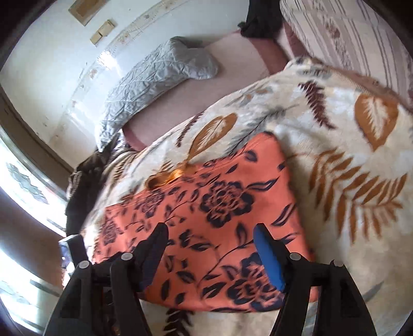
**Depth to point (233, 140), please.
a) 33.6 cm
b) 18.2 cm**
a

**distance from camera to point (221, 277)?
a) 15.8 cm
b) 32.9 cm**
a

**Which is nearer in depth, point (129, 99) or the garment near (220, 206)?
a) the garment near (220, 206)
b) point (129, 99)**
a

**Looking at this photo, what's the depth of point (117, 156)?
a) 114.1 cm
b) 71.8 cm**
b

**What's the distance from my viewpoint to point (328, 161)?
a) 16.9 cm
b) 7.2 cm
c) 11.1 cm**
a

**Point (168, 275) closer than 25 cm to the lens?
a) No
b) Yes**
b

